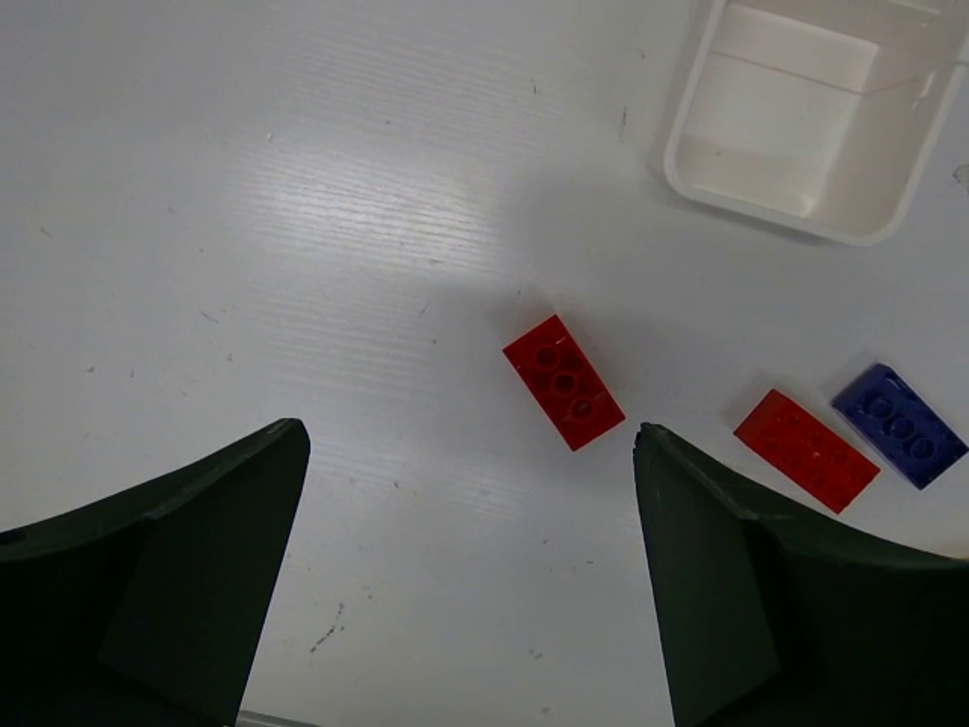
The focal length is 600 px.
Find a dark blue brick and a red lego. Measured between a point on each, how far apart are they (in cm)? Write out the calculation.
Dark blue brick: at (880, 405), depth ≈ 30.0 cm
Red lego: at (547, 356), depth ≈ 29.1 cm
Difference in the image plane ≈ 17.3 cm
Depth difference = 30.0 - 29.1 = 0.9 cm
Distance = sqrt(difference in the image plane^2 + depth difference^2) = sqrt(17.3^2 + 0.9^2) = 17.3 cm
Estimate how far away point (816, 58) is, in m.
0.271
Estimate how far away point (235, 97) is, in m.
0.290
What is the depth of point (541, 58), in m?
0.280
